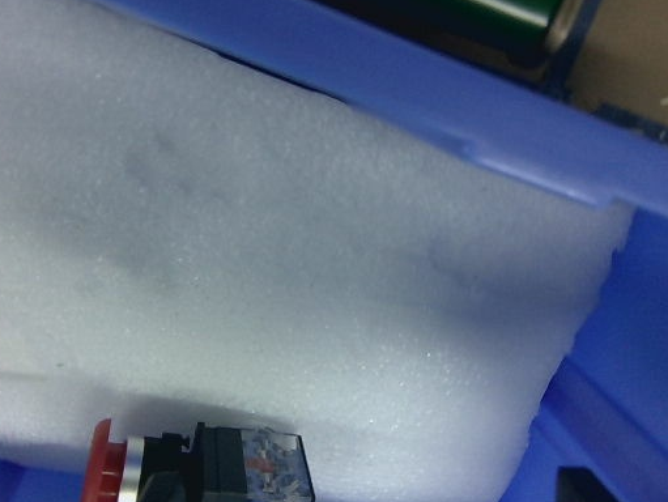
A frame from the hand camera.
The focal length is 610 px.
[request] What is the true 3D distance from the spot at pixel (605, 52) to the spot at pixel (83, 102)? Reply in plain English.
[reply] About 19.2 centimetres apart.
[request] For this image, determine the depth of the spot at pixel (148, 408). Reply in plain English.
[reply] The camera is 22.5 centimetres from the spot at pixel (148, 408).
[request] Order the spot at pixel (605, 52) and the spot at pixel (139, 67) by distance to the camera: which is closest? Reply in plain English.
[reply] The spot at pixel (139, 67), by the look of it.
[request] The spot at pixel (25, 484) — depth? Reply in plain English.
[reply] The spot at pixel (25, 484) sits about 22.2 centimetres away.
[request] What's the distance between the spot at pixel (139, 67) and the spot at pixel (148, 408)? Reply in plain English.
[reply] That's roughly 12.2 centimetres.
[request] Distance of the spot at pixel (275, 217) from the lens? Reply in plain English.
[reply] Roughly 21.0 centimetres.
